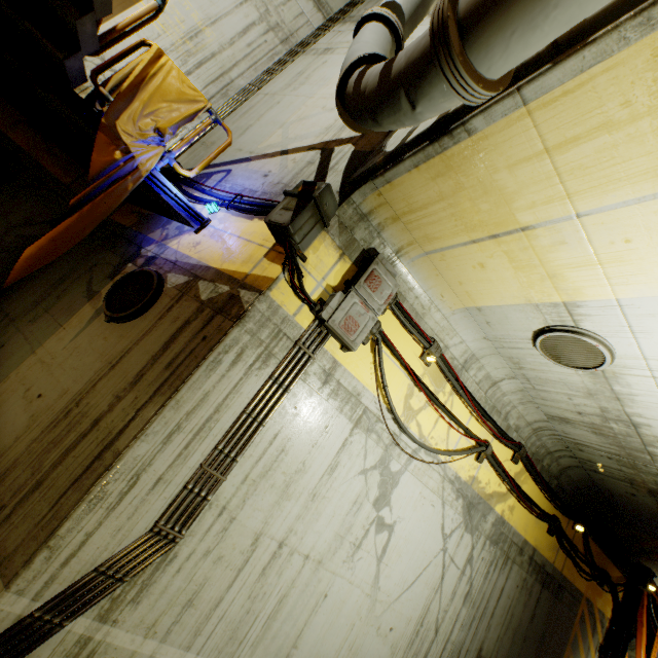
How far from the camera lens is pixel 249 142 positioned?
574 cm

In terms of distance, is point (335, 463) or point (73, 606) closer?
point (73, 606)

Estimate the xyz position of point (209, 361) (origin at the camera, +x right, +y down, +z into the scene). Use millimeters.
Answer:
(-1238, 335, 3400)

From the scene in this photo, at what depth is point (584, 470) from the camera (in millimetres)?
6617

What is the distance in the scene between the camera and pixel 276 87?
6734mm

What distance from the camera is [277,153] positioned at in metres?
5.29

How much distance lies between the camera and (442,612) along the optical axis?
5.18m

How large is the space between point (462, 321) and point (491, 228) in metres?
1.82

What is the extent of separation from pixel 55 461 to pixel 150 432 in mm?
1007

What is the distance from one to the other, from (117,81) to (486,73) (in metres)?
4.75

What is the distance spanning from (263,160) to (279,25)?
4.62 metres

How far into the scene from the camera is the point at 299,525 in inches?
155

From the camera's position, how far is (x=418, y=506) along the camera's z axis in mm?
4902

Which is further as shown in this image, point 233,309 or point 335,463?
point 335,463

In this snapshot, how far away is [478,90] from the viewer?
6.68 ft

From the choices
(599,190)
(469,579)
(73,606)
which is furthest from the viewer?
(469,579)

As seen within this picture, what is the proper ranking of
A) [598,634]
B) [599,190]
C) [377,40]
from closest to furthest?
1. [599,190]
2. [377,40]
3. [598,634]

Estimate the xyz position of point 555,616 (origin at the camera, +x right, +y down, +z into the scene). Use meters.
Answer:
(4.75, 6.02, 6.89)

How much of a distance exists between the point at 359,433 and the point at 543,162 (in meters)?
3.47

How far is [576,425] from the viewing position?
5.49m

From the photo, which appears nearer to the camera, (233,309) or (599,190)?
(599,190)

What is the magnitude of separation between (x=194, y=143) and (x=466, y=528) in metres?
8.42

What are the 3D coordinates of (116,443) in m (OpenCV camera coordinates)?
(-2.02, 1.09, 3.12)
